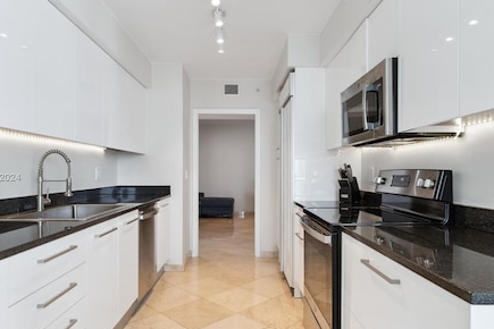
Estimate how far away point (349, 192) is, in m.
2.679
